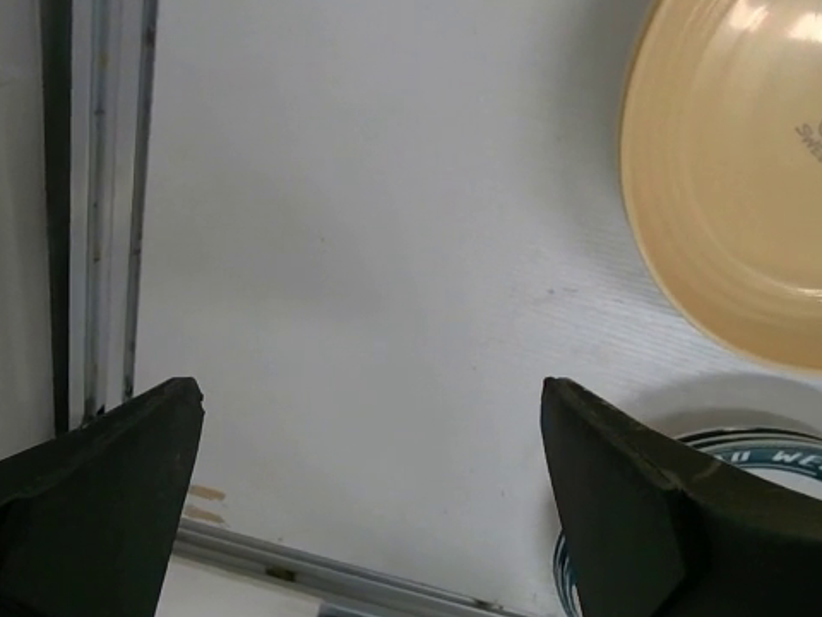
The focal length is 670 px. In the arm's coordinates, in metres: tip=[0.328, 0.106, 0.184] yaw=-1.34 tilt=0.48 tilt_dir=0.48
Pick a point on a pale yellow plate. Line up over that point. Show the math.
Pale yellow plate: at (776, 141)
Where the gripper would land: (426, 205)
Offset right in the image ≈ 0.135 m
Offset up in the image ≈ 0.033 m
Image right, in the arm's axes = (cos(yaw), sin(yaw)) = (cos(-1.34), sin(-1.34)) = (0.229, -0.973)
Image up, in the arm's axes = (-sin(yaw), cos(yaw)) = (0.973, 0.229)
Move = offset right × image right + offset up × image up = 0.135 × (0.229, -0.973) + 0.033 × (0.973, 0.229) = (0.063, -0.124) m
Goal = tip + move = (0.328, 0.106) + (0.063, -0.124) = (0.391, -0.018) m
Distance to move = √(0.063² + (-0.124)²) = 0.139 m
Lined up before the move (within 0.02 m)? 0.139 ≥ 0.02, so no
